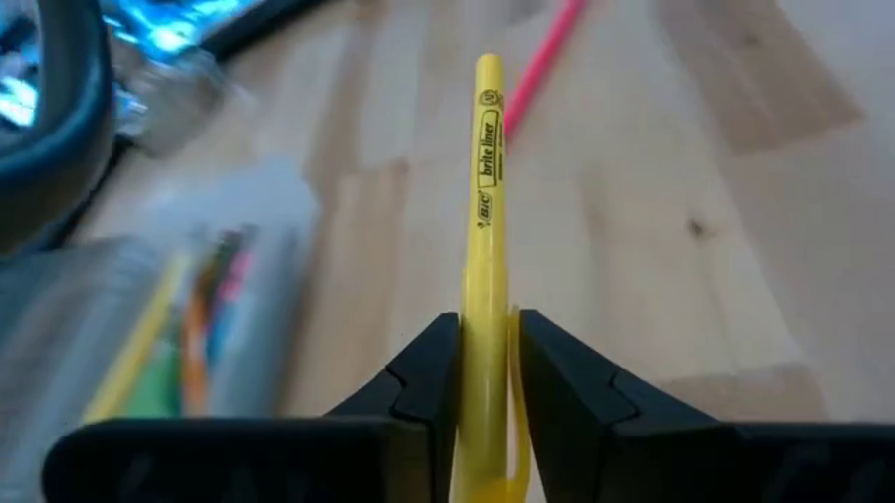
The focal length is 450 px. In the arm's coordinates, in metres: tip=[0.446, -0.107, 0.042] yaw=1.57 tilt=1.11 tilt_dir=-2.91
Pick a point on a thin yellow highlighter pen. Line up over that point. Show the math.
Thin yellow highlighter pen: at (483, 322)
Spot straight below the gripper: (492, 334)
Offset right in the picture ≈ -0.001 m
Offset up in the picture ≈ 0.002 m
Picture right, in the arm's axes = (cos(yaw), sin(yaw)) = (cos(1.57), sin(1.57)) = (0.001, 1.000)
Picture up, in the arm's axes = (-sin(yaw), cos(yaw)) = (-1.000, 0.001)
Move = offset right × picture right + offset up × picture up = -0.001 × (0.001, 1.000) + 0.002 × (-1.000, 0.001) = (-0.002, -0.001) m
New position = tip + move = (0.446, -0.107) + (-0.002, -0.001) = (0.444, -0.108) m
Length of the move = √((-0.002)² + (-0.001)²) = 0.002 m
Lined up before the move (within 0.02 m)? 0.002 < 0.02, so yes
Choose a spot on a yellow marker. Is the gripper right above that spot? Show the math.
Yellow marker: at (116, 386)
Spot straight below the gripper: (492, 334)
Offset right in the picture ≈ -0.211 m
Offset up in the picture ≈ 0.039 m, after correcting for the viewing angle (in raw pixels, the point is below the landing spot)
Picture right, in the arm's axes = (cos(yaw), sin(yaw)) = (cos(1.57), sin(1.57)) = (0.001, 1.000)
Picture up, in the arm's axes = (-sin(yaw), cos(yaw)) = (-1.000, 0.001)
Move = offset right × picture right + offset up × picture up = -0.211 × (0.001, 1.000) + 0.039 × (-1.000, 0.001) = (-0.039, -0.211) m
New position = tip + move = (0.446, -0.107) + (-0.039, -0.211) = (0.407, -0.318) m
Length of the move = √((-0.039)² + (-0.211)²) = 0.215 m
Lined up (within 0.02 m)? 0.215 ≥ 0.02, so no
